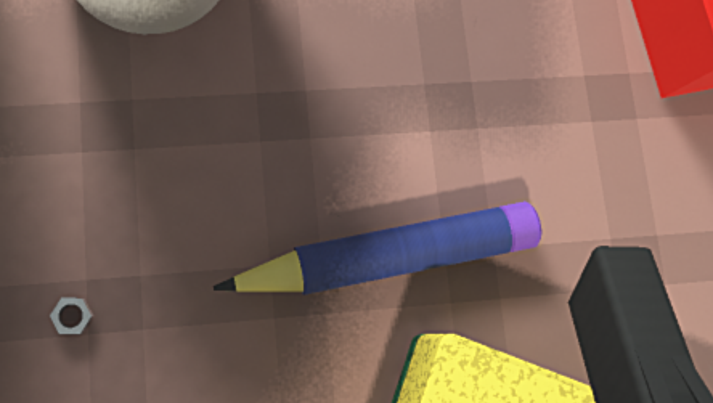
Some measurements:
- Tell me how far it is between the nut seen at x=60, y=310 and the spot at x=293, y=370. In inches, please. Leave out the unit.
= 2.6
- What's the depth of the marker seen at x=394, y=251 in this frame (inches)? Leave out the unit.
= 8.9
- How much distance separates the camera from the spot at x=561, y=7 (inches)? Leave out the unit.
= 10.4
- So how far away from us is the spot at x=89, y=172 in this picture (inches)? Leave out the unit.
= 9.0
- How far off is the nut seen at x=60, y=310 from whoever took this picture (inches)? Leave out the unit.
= 8.6
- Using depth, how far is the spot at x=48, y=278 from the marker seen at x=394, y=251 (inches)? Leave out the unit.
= 3.8
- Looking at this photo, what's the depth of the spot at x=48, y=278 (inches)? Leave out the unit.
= 8.8
